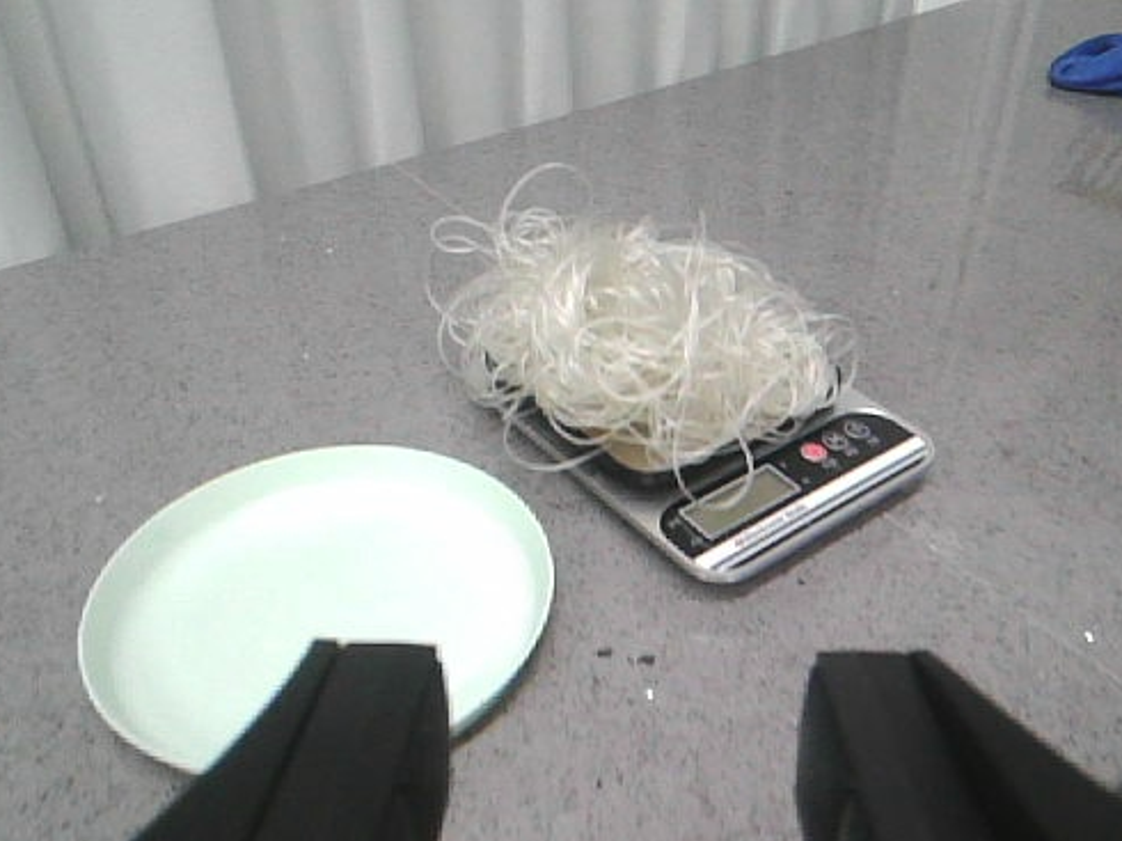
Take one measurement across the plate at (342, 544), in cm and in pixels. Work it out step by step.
Physical size ≈ 18.1 cm
Opposite edges: (79, 636), (551, 566)
Size in pixels = √((551 − 79)² + (636 − 566)²) = 477 px
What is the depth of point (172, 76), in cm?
70.4
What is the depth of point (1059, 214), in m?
0.763
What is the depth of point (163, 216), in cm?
75.2
